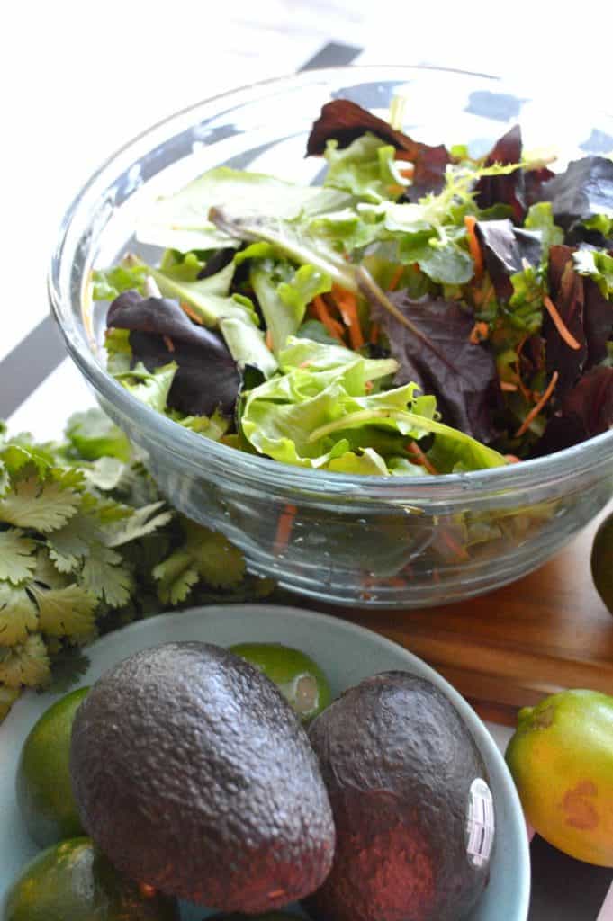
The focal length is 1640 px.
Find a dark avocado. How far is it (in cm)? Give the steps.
Position in the image: (201, 780)
Endpoints: (107, 674), (304, 894)
Apparent span = sqrt((304 - 107)^2 + (894 - 674)^2) = 295 px
True span: about 9.4 cm
Depth = focal length * true span / apparent span = 1640 * 9.4 / 295 = 52.3 cm
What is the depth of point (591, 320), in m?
0.652
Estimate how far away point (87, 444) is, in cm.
75.2
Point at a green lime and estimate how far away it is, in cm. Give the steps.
Position in the image: (49, 774)
Endpoints: (42, 846), (58, 701)
Apparent span = sqrt((58 - 42)^2 + (846 - 701)^2) = 146 px
True span: about 5.2 cm
Depth = focal length * true span / apparent span = 1640 * 5.2 / 146 = 58.4 cm
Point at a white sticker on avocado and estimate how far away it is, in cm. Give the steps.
Position in the image: (480, 823)
Endpoints: (480, 866), (481, 777)
Apparent span = sqrt((481 - 480)^2 + (866 - 777)^2) = 89 px
True span: about 2.9 cm
Depth = focal length * true span / apparent span = 1640 * 2.9 / 89 = 53.4 cm
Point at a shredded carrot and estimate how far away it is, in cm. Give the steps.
Position in the image: (538, 406)
Endpoints: (516, 437), (559, 375)
Apparent span = sqrt((559 - 516)^2 + (437 - 375)^2) = 75 px
True span: about 3.0 cm
Depth = focal length * true span / apparent span = 1640 * 3.0 / 75 = 65.6 cm
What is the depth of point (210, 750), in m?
0.525
